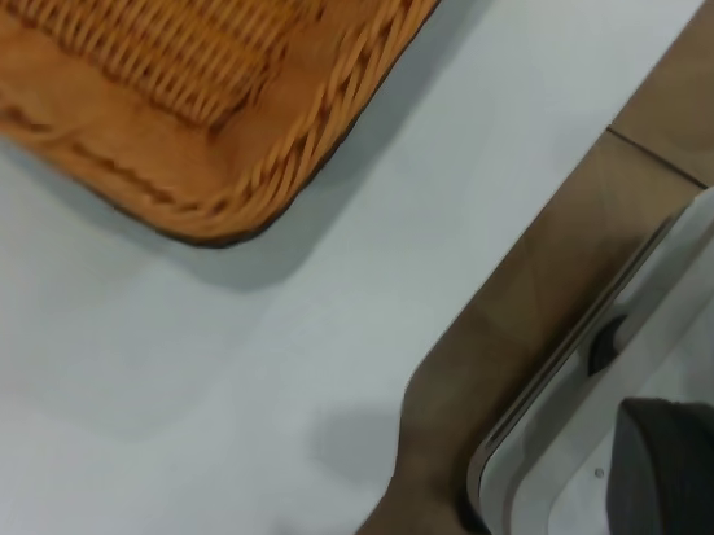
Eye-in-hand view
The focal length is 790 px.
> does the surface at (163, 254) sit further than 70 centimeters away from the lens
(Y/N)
N
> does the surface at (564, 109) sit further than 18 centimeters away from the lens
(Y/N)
Y
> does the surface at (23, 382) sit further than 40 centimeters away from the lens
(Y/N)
N
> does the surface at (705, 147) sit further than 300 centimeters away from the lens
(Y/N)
N
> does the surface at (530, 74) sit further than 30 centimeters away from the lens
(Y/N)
Y
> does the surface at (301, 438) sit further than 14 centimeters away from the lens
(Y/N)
Y
